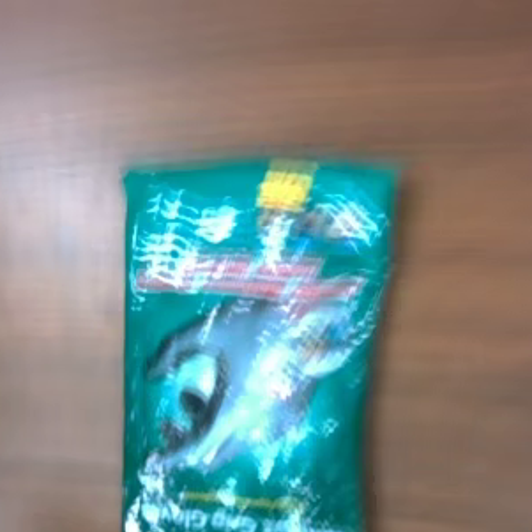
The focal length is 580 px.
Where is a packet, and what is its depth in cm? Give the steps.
Pixel: (258, 389)
Edges: (125, 395), (367, 398)
Apparent size = sqrt((367 - 125)**2 + (398 - 395)**2) = 242 px
Actual size ~ 13.0 cm
Depth = focal length * actual size / apparent size = 580 * 13.0 / 242 = 31.2 cm
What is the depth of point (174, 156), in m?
0.310
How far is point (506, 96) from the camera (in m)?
0.270
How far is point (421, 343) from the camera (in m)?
0.286
